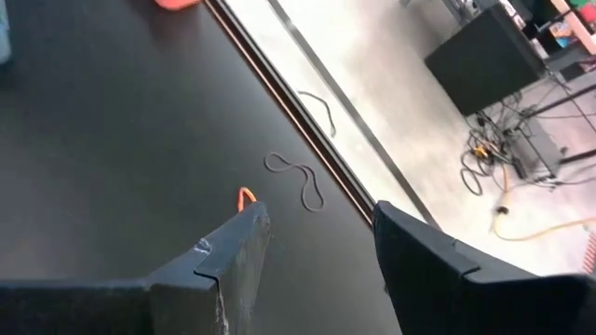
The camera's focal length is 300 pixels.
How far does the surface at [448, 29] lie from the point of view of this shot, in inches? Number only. 117.4
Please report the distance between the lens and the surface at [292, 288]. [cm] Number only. 41.9
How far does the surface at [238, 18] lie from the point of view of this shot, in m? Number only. 0.535
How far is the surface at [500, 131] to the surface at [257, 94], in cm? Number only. 288.6
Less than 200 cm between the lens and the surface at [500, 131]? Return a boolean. False
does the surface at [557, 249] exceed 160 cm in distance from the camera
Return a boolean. True
